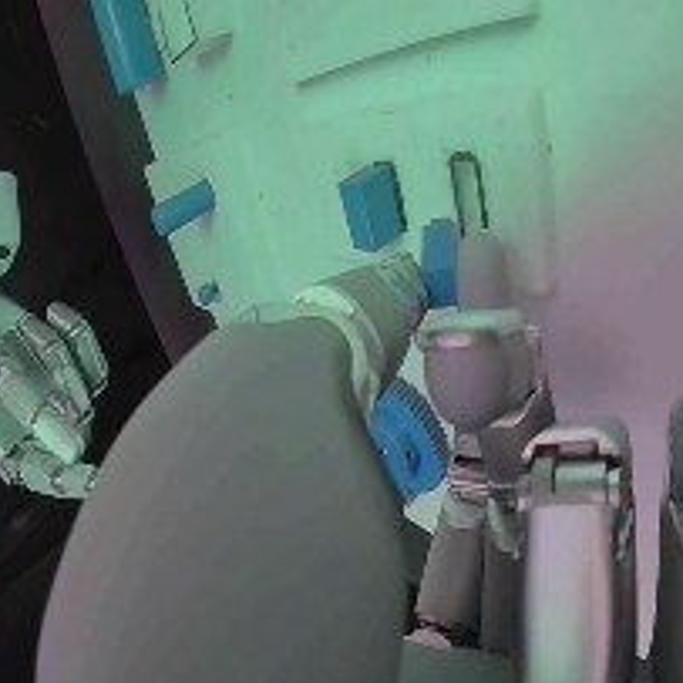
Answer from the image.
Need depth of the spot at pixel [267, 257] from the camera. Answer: 9.9 in
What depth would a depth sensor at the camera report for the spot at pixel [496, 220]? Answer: 5.4 in
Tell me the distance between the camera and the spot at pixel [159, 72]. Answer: 10.5 in
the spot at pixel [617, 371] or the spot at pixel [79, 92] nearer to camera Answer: The spot at pixel [617, 371]
